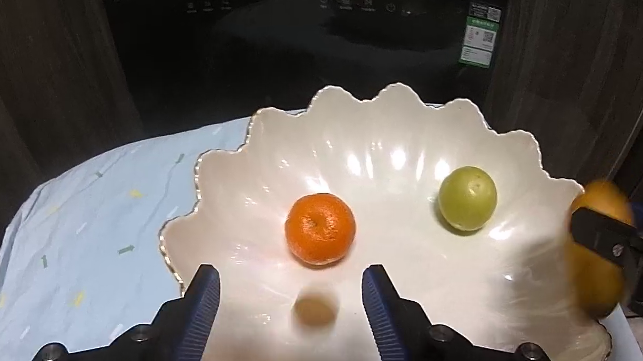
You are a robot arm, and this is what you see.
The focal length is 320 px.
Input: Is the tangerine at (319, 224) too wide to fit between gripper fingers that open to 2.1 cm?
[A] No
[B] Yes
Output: B
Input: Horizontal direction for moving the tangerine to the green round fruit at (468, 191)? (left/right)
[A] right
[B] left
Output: A
